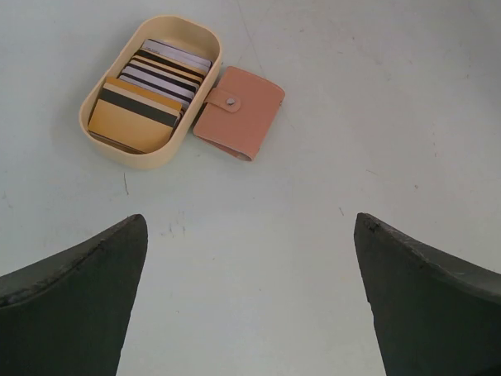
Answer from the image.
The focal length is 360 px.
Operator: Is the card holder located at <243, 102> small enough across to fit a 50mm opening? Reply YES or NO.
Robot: NO
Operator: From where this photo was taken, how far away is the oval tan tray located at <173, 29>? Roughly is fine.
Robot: Approximately 44cm
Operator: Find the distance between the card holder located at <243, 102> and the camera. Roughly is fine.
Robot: Approximately 41cm
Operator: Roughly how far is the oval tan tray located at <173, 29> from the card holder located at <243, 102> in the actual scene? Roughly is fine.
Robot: Approximately 13cm
